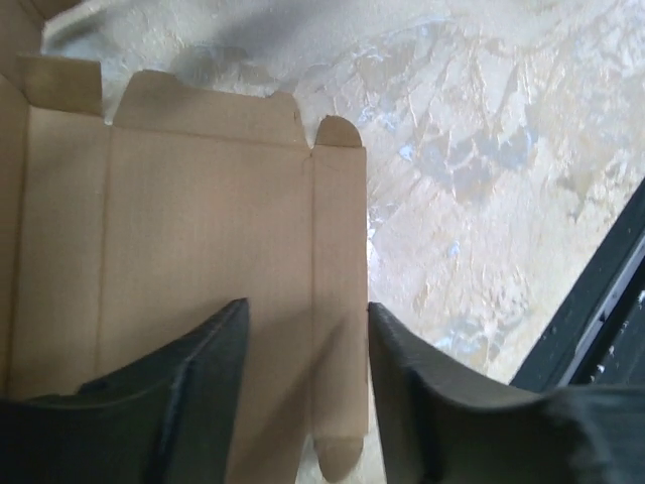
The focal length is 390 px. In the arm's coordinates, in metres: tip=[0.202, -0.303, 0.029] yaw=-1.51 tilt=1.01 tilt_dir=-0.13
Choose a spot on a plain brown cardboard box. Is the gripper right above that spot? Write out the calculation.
Plain brown cardboard box: at (191, 206)
Going straight down, the gripper lands at: (295, 309)
Error right in the picture ≈ -0.044 m
Error up in the picture ≈ 0.041 m
Picture right, in the arm's axes = (cos(yaw), sin(yaw)) = (cos(-1.51), sin(-1.51)) = (0.061, -0.998)
Picture up, in the arm's axes = (-sin(yaw), cos(yaw)) = (0.998, 0.061)
Move = error right * picture right + error up * picture up = -0.044 * (0.061, -0.998) + 0.041 * (0.998, 0.061) = (0.038, 0.046) m
New position = tip + move = (0.202, -0.303) + (0.038, 0.046) = (0.240, -0.257) m
Distance to move = sqrt(0.038^2 + 0.046^2) = 0.060 m
Lined up (within 0.02 m)? 0.060 >= 0.02, so no
